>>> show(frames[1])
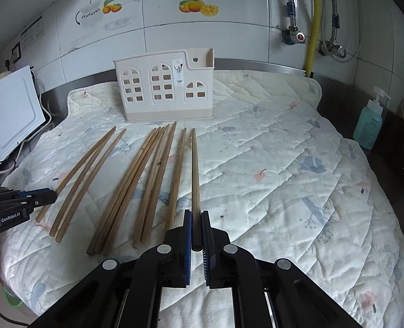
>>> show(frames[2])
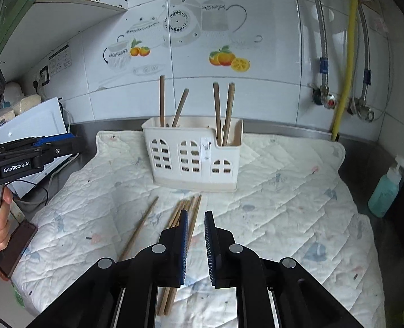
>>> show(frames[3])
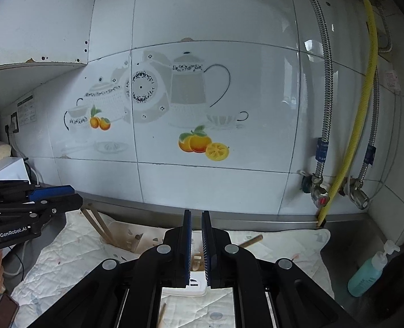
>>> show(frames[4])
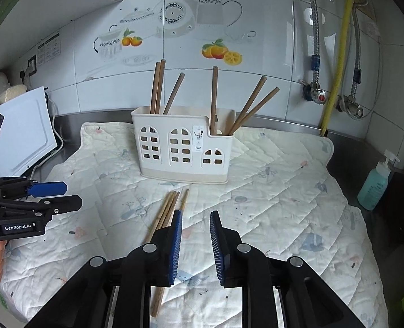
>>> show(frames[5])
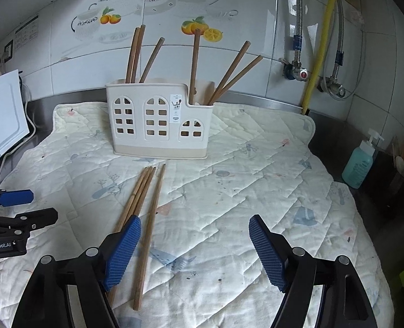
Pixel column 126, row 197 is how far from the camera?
~23.4 cm
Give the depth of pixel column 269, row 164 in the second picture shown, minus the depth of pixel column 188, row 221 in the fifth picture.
22.5 cm
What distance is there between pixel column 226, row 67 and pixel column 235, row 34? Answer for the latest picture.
~9.3 cm
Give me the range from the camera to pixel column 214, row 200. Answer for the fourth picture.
~31.7 cm
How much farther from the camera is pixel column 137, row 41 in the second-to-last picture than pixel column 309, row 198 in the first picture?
18.6 cm
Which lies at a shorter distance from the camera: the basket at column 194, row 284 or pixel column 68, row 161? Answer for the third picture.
the basket at column 194, row 284
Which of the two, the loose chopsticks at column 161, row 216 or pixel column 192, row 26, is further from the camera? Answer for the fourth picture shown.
pixel column 192, row 26
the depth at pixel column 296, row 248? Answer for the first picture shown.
~13.4 cm
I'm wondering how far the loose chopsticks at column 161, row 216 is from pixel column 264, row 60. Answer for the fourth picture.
~41.9 cm
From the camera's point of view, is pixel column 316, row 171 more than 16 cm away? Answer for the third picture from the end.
yes
